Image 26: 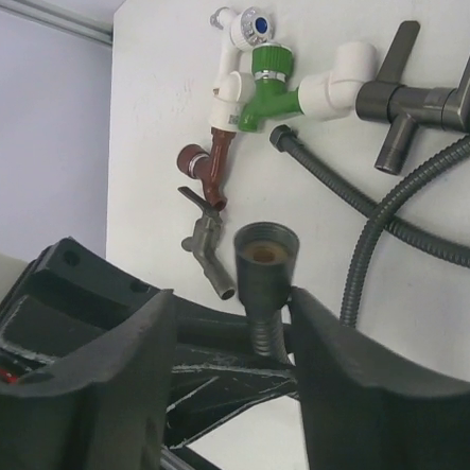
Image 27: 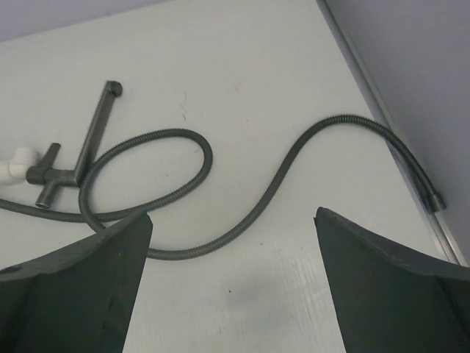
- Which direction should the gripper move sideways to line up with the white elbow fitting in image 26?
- right
